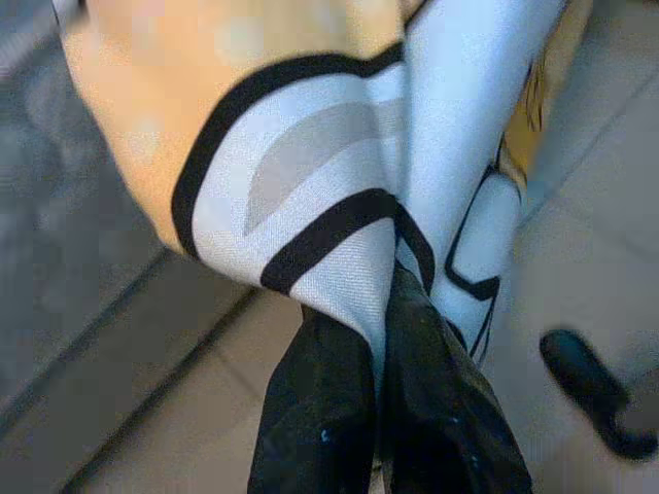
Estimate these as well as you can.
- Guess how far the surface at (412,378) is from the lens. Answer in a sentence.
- By my estimate, the surface at (412,378) is 62 millimeters from the camera.
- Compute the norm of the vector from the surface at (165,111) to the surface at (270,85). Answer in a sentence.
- Measured in 3D, the distance from the surface at (165,111) to the surface at (270,85) is 24 millimeters.
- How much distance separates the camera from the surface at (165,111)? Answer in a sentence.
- The distance from the camera to the surface at (165,111) is 86 millimeters.
